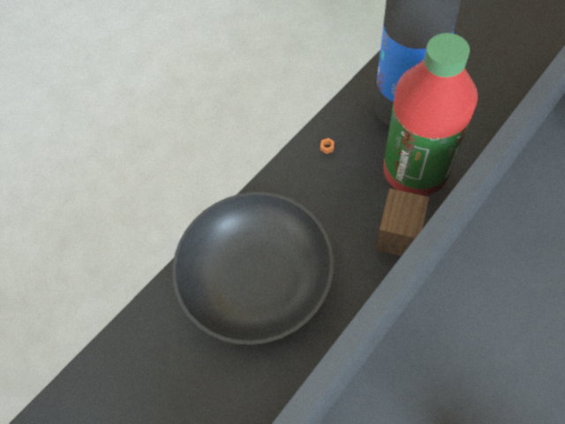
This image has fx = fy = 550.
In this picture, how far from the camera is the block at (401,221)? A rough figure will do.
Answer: Around 18 in.
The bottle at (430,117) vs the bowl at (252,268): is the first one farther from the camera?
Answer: No.
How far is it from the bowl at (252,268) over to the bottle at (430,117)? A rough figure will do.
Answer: Around 8 in.
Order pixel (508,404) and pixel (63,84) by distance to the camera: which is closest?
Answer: Pixel (508,404).
